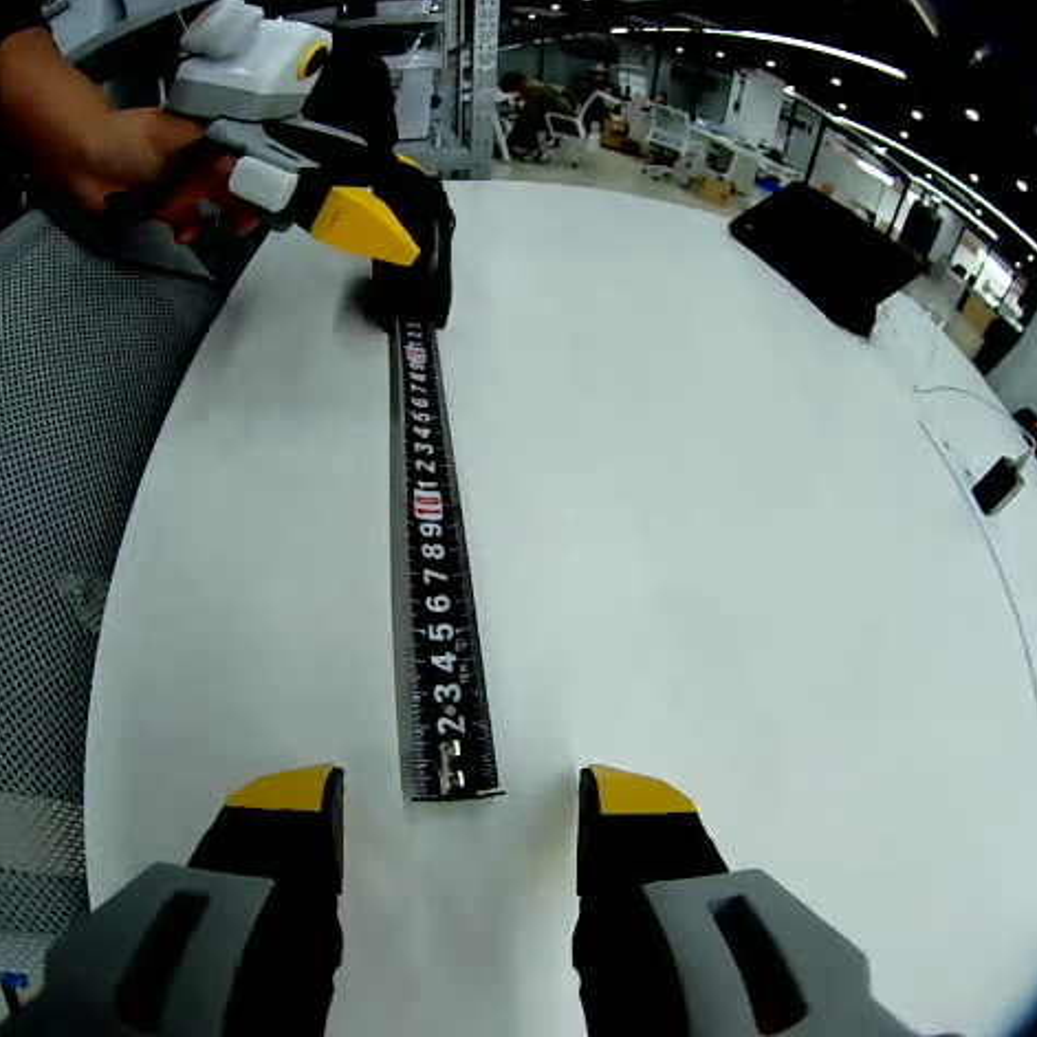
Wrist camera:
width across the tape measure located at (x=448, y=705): 0.025 m
